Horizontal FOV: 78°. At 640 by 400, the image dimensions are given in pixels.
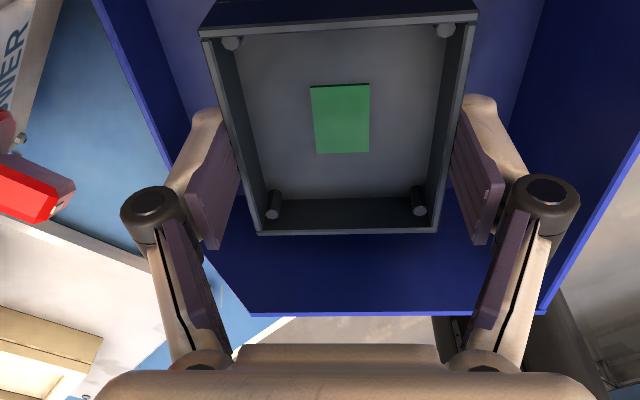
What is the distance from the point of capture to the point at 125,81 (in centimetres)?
16.3

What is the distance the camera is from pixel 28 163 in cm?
11.1

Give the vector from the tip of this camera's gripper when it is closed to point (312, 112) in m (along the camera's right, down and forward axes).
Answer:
(-0.010, -0.012, 0.007)

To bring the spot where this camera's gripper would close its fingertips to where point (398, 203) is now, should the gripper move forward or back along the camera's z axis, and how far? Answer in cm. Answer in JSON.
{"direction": "forward", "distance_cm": 3.2}

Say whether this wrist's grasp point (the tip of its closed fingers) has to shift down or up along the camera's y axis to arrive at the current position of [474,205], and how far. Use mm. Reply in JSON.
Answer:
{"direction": "down", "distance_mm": 20}

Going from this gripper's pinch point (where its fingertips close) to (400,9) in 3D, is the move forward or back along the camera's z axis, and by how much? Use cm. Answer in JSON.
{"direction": "back", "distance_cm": 3.2}

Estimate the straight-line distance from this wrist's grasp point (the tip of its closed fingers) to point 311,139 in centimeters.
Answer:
2.0

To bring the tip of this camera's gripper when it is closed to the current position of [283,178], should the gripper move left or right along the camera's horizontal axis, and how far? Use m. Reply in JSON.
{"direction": "left", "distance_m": 0.022}

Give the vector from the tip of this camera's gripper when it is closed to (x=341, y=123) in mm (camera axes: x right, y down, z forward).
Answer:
(1, -9, 9)

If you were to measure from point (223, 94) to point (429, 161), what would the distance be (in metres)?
0.082

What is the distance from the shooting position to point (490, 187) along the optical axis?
99 millimetres

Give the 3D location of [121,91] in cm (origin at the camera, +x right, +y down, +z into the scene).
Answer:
(-8.3, -4.5, 16.7)

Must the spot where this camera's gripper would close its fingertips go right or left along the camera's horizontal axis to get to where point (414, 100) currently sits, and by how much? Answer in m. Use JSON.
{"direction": "right", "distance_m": 0.026}

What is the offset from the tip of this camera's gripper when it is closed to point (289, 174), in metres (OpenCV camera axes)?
(-0.020, 0.008, 0.030)

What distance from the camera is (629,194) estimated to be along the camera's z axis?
1327mm

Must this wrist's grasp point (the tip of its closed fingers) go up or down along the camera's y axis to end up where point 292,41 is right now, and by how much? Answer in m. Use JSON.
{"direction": "up", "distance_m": 0.031}

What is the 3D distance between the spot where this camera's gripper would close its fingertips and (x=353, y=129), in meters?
0.014

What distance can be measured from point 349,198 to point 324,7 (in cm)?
8.3

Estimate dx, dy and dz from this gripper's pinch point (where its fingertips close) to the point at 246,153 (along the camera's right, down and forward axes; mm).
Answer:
(-33, 2, 5)

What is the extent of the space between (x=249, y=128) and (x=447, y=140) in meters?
0.069
